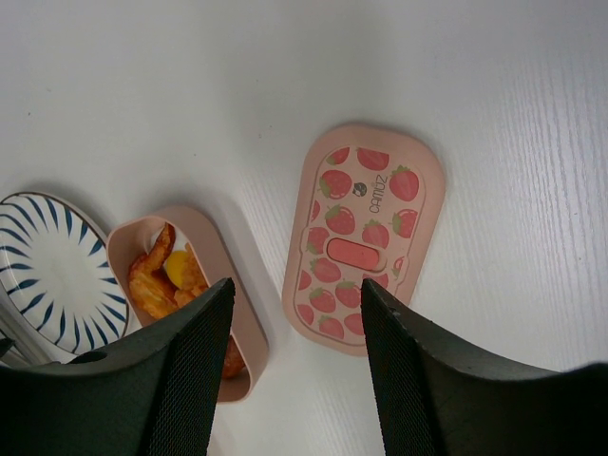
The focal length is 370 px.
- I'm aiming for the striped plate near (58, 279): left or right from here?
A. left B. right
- A
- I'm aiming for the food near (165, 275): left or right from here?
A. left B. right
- A
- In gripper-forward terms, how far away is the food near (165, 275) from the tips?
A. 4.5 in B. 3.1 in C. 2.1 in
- A
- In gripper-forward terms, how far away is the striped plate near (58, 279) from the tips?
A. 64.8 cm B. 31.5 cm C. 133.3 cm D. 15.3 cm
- D
